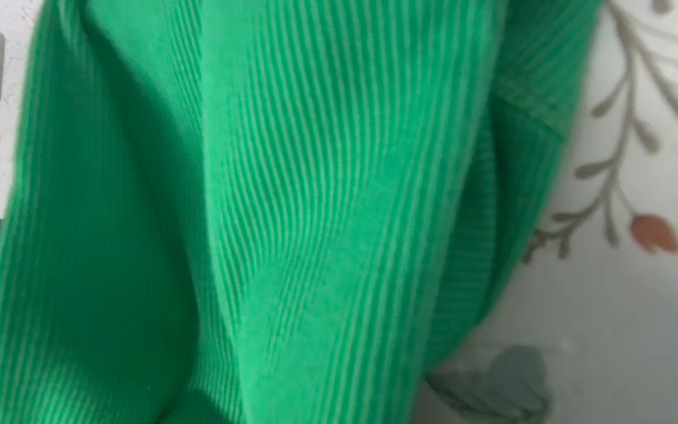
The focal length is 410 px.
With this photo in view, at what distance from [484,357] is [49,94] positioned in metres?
0.10

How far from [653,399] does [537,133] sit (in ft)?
0.13

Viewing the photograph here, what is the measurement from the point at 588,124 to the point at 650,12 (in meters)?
0.02

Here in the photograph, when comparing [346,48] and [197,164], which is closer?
[346,48]

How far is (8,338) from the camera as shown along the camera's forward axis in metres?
0.07

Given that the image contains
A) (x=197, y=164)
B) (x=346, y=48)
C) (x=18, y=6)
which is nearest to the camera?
(x=346, y=48)

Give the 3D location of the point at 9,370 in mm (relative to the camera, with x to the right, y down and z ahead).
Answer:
(-64, 29, 78)

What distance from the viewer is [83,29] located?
0.271ft

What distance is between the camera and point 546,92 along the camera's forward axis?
70mm

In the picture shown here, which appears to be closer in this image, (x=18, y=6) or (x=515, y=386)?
(x=515, y=386)

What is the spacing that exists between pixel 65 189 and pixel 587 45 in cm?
10.1

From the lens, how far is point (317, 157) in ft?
0.22

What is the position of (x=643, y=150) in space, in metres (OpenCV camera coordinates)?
(0.047, -0.009, 0.066)

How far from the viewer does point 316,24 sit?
2.40 inches

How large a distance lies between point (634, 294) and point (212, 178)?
0.07 metres

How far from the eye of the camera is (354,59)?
6.2cm

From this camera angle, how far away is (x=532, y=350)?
0.08 m

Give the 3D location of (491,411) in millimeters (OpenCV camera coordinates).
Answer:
(29, 35, 83)

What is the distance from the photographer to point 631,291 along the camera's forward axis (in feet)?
0.22

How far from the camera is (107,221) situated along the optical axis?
87mm

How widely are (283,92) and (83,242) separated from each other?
5.3 centimetres

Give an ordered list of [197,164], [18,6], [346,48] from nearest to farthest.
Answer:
1. [346,48]
2. [197,164]
3. [18,6]
